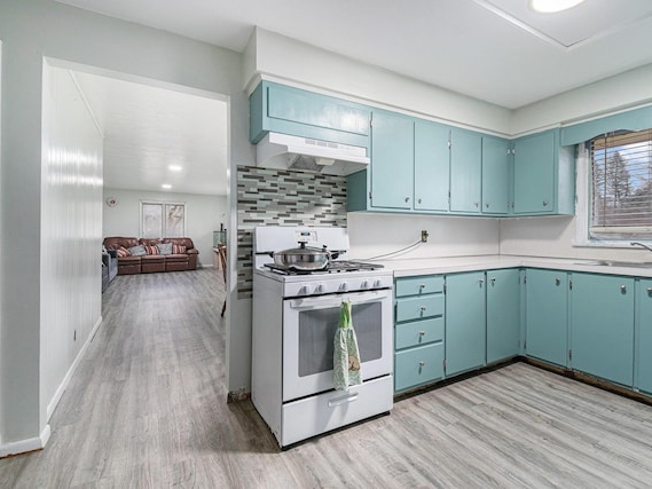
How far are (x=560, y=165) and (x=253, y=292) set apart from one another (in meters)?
2.95

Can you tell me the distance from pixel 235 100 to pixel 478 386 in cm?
281

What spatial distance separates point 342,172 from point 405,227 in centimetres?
89

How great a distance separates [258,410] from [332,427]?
549 millimetres

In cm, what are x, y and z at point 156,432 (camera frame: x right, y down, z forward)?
(-100, 111, 202)

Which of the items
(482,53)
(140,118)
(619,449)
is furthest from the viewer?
(140,118)

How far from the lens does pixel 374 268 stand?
2166mm

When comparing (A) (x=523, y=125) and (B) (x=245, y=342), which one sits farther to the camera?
(A) (x=523, y=125)

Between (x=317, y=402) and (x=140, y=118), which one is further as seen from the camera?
(x=140, y=118)

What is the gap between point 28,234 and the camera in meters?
1.84

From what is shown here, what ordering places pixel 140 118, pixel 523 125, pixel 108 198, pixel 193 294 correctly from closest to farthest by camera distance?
pixel 523 125
pixel 140 118
pixel 193 294
pixel 108 198

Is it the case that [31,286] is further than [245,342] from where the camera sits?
No

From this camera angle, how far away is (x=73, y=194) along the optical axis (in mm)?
2839

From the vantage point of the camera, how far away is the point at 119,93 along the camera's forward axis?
3.28m

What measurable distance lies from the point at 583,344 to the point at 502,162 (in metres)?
1.83

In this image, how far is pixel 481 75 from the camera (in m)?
2.68

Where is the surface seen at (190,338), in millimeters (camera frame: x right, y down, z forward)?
(-1519, 1062, 3829)

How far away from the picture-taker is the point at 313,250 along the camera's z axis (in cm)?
210

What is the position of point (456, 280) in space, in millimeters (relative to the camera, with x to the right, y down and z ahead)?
(1034, 281, 2583)

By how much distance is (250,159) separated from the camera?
241 centimetres

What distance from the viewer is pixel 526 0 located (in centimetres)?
181

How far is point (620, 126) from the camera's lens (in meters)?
2.62

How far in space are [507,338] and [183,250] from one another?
379 inches
